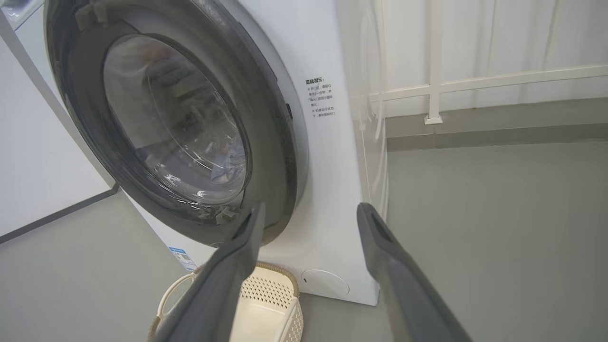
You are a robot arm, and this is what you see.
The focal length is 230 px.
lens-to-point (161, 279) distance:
72cm
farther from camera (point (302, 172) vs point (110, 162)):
point (110, 162)
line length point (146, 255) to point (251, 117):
86cm
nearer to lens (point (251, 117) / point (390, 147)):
point (251, 117)
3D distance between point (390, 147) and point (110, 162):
92cm
